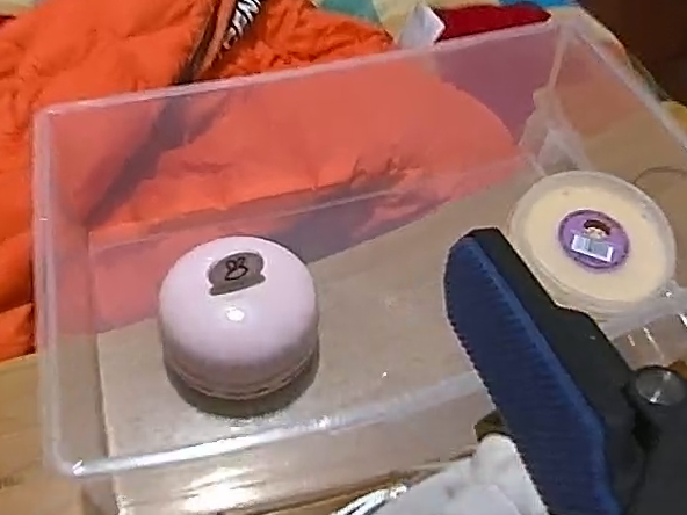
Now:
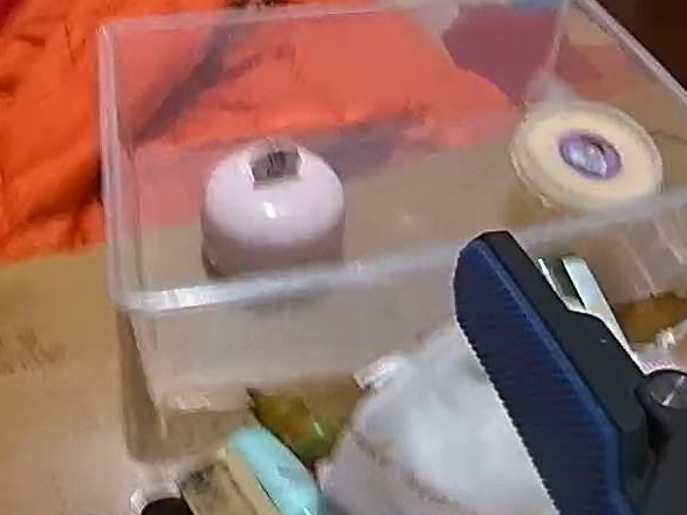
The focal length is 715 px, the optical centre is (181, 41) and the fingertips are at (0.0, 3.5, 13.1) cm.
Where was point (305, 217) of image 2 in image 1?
[272, 327]
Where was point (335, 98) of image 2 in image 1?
[310, 152]
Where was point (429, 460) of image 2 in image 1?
out of view
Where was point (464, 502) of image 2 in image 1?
out of view
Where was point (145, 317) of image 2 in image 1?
[94, 474]
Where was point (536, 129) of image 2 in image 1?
[535, 210]
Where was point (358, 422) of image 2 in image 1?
out of view
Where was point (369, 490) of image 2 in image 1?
out of view
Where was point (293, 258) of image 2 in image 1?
[260, 372]
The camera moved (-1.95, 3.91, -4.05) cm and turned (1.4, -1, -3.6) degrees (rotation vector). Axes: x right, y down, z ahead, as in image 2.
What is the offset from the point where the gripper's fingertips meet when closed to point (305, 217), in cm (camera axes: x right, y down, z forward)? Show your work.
Match in image 1: (272, 327)
Lens distortion: too large to triangulate
Depth by eye ≈ 27.3 cm
Right of the camera ≈ 4.9 cm
Down from the camera ≈ 6.9 cm
Offset = (right, down, depth) - fingertips = (4.9, 6.9, 27.3) - (0.0, 3.5, 13.1) = (4.9, 3.4, 14.2) cm
Would closing now pinch that exact spot? no
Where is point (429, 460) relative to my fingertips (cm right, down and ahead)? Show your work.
Match in image 1: out of view, so can't triangulate
Depth by eye ≈ 15.9 cm
Right of the camera ≈ 6.6 cm
Down from the camera ≈ 11.2 cm
Offset = (right, down, depth) - fingertips = (6.6, 11.2, 15.9) - (0.0, 3.5, 13.1) = (6.6, 7.7, 2.8) cm
Would closing now pinch that exact spot? no
